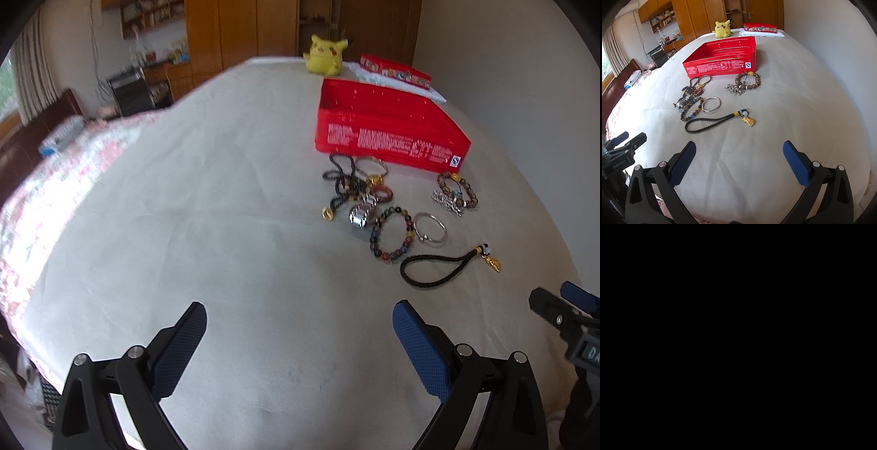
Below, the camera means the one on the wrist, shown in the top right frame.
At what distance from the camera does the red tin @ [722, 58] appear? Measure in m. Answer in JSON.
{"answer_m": 0.27}
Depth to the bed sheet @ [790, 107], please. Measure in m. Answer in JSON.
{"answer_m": 0.22}
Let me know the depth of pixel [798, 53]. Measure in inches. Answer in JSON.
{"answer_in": 16}
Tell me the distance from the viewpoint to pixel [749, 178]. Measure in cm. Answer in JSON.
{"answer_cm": 14}
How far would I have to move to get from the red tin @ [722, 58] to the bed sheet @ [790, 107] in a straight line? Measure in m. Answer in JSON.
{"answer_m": 0.23}
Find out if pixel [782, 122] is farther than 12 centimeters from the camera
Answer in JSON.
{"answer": true}
